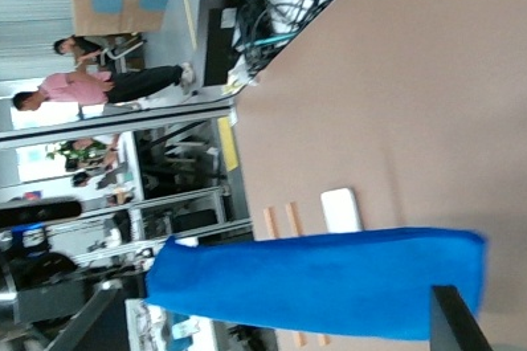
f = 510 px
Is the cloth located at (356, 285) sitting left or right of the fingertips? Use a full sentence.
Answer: With the gripper as reference, the cloth located at (356, 285) sits to the right.
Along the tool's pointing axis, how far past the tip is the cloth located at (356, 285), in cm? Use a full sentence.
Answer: Ignoring sideways offset, the cloth located at (356, 285) is ahead of the fingertips along the tool axis by 16.3 cm.
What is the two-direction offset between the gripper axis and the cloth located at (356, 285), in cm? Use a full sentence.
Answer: Aligning the claw with the cloth located at (356, 285) in gripper coordinates takes 4.2 cm to the right and 7.5 cm down.
